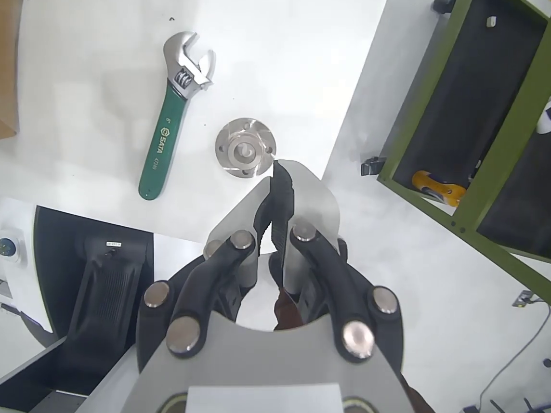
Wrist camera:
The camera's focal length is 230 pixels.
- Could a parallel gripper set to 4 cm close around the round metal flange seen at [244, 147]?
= No
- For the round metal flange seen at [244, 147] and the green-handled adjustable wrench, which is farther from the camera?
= round metal flange
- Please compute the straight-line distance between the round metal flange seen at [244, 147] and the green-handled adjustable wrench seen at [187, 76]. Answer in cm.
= 7.6
